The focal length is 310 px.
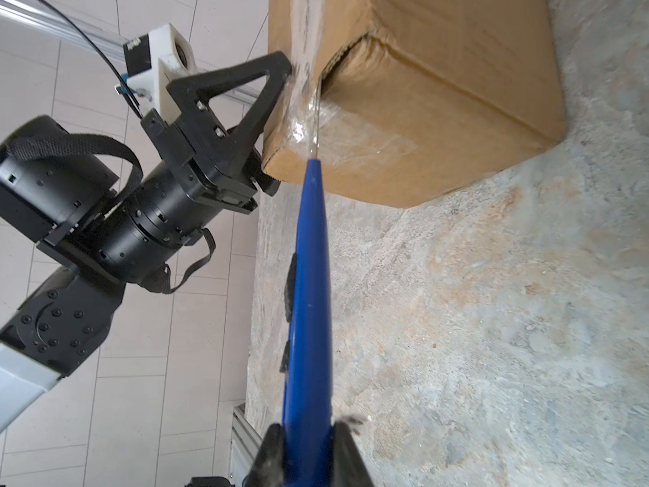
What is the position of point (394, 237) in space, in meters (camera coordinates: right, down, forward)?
(0.072, -0.003, 0.330)

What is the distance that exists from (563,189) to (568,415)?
0.128 m

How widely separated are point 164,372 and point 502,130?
2.365 feet

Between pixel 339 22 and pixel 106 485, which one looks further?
pixel 106 485

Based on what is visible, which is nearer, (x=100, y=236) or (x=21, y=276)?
(x=100, y=236)

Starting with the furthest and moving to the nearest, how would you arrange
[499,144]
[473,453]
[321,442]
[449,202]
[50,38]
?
[50,38] → [449,202] → [473,453] → [499,144] → [321,442]

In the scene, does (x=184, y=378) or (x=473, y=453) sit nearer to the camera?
(x=473, y=453)

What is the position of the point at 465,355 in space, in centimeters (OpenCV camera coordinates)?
(10.9, 8.3, 24.4)

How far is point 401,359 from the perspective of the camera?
11.66 inches

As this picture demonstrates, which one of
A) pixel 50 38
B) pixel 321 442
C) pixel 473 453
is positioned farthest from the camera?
pixel 50 38

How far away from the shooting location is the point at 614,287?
179mm

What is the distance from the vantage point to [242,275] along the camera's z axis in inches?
29.59

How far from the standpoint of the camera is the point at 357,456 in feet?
0.226

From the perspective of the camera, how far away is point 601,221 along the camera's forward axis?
0.622 ft

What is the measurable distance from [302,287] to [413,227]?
23.3 cm

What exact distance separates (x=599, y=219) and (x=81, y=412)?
2.657ft

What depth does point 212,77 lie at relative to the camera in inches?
8.07

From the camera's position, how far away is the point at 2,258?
0.536m

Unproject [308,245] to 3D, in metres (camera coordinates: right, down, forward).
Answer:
(-0.006, 0.001, 0.105)

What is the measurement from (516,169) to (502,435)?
0.175 metres

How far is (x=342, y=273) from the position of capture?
40.1cm

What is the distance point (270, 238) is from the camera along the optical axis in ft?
2.135

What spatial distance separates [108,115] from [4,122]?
6.92 inches
